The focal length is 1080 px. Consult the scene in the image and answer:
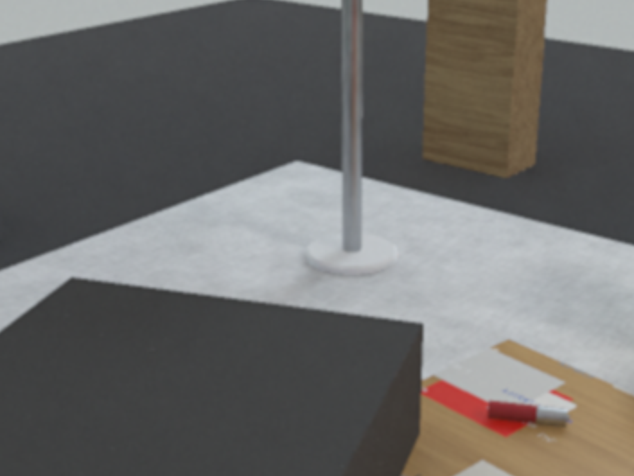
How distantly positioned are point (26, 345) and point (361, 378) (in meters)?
0.171

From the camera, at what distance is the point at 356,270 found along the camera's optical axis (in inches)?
31.05

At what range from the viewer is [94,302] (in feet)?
1.930

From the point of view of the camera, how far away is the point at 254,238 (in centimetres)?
86.4

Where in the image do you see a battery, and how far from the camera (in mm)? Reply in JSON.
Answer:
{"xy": [528, 414], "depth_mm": 591}

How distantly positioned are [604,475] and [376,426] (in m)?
0.144

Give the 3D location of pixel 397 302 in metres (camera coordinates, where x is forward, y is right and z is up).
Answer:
(0.749, 0.056, -0.045)

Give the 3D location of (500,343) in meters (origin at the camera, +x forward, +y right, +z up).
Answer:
(0.686, 0.118, -0.068)

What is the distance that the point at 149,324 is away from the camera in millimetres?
563

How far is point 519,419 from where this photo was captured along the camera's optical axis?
1.945ft

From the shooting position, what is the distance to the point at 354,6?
746 millimetres

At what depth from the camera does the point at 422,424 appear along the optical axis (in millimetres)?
596

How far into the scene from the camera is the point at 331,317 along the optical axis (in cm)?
56.8
